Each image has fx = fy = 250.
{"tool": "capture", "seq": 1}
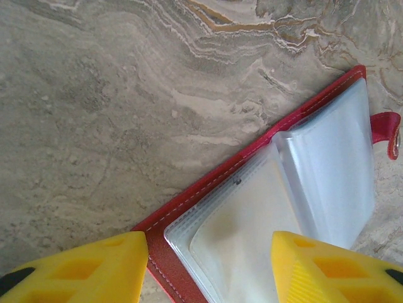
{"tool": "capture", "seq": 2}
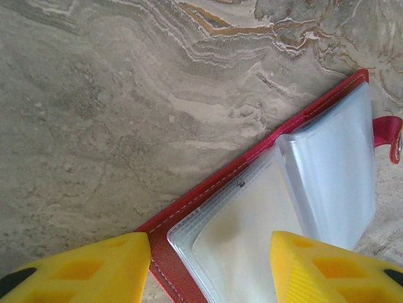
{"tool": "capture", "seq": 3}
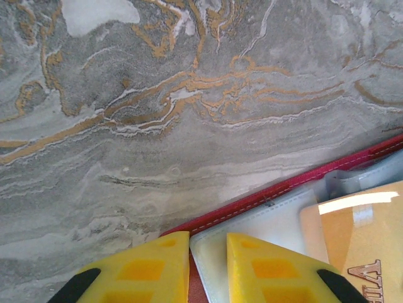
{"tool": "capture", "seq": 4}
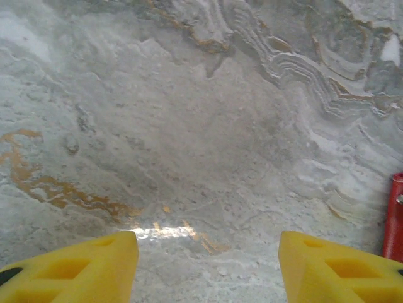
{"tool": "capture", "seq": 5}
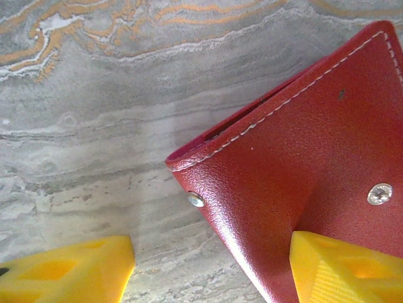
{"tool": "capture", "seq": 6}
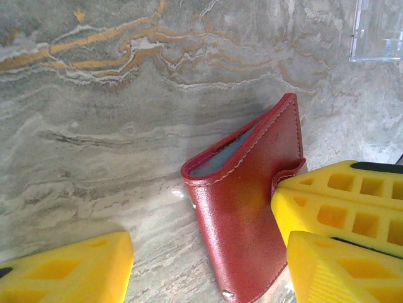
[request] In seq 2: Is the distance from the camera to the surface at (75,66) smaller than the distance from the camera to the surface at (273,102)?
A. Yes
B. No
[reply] A. Yes
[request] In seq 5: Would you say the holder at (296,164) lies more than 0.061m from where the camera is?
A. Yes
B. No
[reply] A. Yes
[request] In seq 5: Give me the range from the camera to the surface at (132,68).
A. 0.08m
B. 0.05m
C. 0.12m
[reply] A. 0.08m
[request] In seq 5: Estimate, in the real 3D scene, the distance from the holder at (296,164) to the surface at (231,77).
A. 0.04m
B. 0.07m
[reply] A. 0.04m
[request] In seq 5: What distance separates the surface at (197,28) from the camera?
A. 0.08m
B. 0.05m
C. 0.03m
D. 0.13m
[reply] A. 0.08m
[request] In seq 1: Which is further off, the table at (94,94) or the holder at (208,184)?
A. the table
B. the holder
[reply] B. the holder
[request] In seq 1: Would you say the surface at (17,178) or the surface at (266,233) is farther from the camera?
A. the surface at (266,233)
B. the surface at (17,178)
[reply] A. the surface at (266,233)
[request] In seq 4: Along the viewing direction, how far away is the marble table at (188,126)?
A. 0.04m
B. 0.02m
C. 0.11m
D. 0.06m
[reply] C. 0.11m
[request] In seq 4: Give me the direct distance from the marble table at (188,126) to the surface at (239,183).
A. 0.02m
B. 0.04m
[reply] B. 0.04m
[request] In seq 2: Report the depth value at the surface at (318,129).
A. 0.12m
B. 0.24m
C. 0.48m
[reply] A. 0.12m
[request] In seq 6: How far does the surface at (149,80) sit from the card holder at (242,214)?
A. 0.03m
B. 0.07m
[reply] B. 0.07m
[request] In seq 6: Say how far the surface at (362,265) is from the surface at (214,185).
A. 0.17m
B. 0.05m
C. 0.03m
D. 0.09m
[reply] B. 0.05m
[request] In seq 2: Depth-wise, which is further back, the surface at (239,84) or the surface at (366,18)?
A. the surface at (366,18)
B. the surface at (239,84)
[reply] A. the surface at (366,18)
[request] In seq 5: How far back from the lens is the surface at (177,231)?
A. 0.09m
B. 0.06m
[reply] A. 0.09m
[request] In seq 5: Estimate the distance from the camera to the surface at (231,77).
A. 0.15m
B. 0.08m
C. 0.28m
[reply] B. 0.08m
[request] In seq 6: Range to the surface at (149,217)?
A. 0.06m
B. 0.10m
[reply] B. 0.10m
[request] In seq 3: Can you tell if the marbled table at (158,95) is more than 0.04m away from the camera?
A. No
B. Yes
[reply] B. Yes
